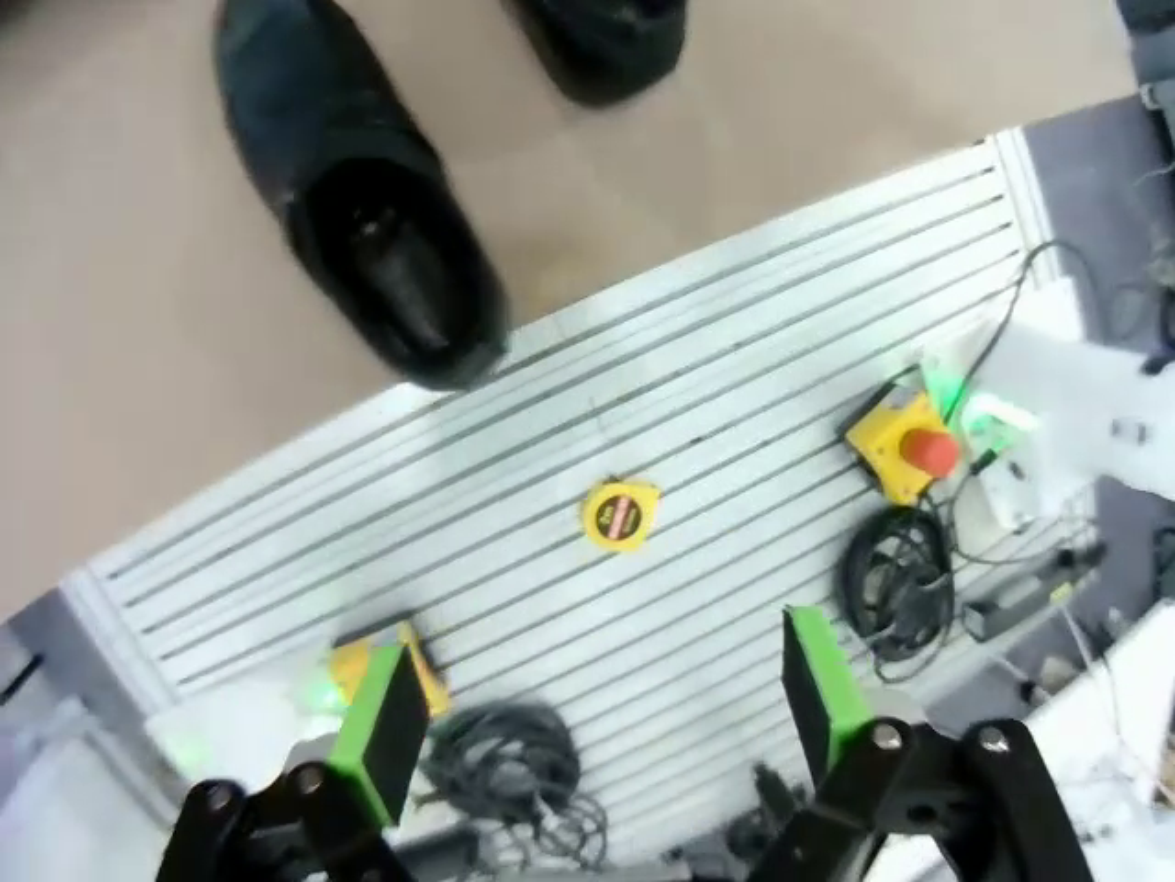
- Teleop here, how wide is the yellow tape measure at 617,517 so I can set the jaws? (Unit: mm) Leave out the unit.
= 62
